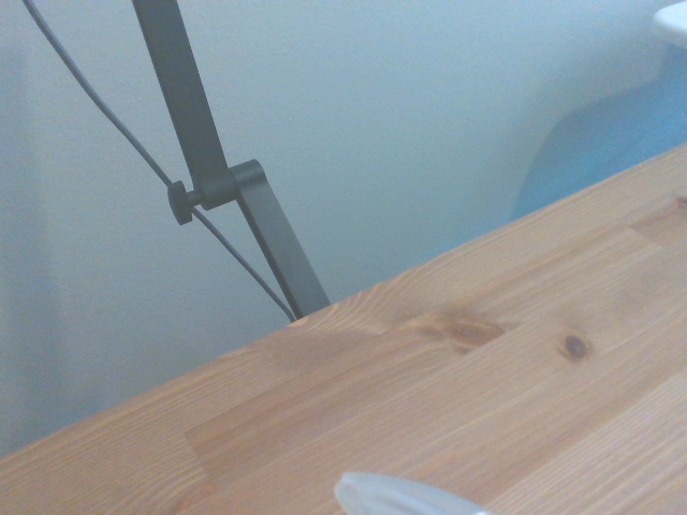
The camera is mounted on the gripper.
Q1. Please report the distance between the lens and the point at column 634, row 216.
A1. around 50.0 cm

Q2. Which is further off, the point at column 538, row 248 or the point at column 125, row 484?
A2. the point at column 538, row 248

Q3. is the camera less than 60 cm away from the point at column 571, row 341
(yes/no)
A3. yes

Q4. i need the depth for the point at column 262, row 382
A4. around 38.7 cm

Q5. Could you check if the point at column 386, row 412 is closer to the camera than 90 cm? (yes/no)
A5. yes

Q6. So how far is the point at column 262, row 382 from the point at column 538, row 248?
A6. around 22.5 cm

